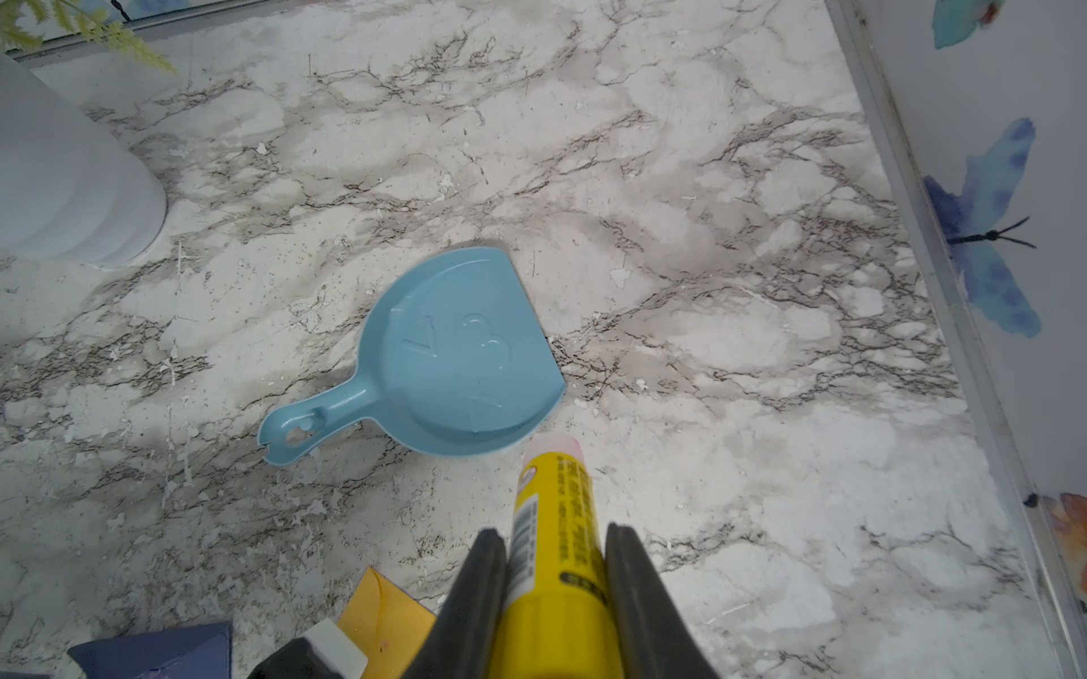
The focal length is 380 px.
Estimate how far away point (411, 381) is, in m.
0.291
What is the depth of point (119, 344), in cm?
32.2
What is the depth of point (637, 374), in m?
0.280
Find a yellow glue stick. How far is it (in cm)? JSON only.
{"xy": [556, 640], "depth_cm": 5.9}
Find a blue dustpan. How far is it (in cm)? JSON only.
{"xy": [458, 383], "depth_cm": 28.9}
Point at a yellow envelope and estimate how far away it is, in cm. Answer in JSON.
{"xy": [386, 621], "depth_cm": 25.9}
